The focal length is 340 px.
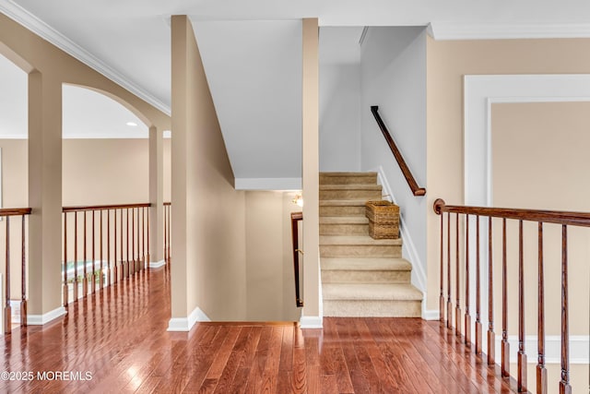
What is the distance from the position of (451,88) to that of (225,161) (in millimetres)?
2627

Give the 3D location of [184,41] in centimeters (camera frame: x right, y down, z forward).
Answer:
(-87, -123, 265)

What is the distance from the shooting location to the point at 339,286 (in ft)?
9.80

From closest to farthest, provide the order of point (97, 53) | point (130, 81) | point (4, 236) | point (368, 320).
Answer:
point (368, 320) < point (97, 53) < point (130, 81) < point (4, 236)

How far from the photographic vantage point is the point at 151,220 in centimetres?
502

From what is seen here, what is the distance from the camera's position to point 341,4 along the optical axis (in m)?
2.46

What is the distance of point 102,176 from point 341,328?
6161 millimetres

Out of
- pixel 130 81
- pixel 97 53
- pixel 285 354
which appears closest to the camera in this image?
pixel 285 354

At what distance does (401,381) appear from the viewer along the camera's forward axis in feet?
6.13

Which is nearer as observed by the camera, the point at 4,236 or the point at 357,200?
the point at 357,200

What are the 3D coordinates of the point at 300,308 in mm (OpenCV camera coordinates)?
(89, 1962, 5922)

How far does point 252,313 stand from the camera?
19.0ft

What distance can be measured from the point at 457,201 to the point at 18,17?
12.2 ft

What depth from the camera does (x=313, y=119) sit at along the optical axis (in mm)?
2682

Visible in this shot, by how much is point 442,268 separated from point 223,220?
2.48 meters

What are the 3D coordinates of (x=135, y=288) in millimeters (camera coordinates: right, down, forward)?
(-1856, 1065, 3930)

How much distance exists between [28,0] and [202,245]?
224 centimetres

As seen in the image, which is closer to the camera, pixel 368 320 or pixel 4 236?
pixel 368 320

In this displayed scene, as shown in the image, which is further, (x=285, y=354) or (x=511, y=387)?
(x=285, y=354)

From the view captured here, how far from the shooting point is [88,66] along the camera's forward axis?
136 inches

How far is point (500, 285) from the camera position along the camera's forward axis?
8.91 feet

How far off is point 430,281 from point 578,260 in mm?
1178

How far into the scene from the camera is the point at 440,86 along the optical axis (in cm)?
278
